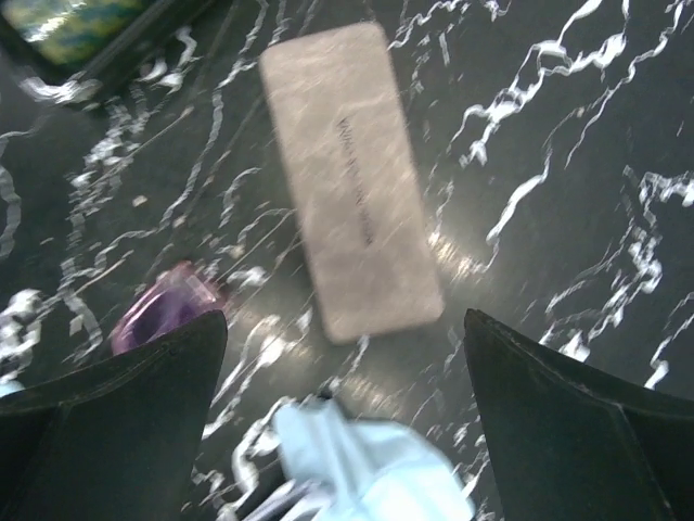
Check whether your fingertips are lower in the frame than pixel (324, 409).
no
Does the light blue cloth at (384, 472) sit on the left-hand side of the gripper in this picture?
no
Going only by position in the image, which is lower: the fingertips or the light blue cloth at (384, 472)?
the light blue cloth at (384, 472)
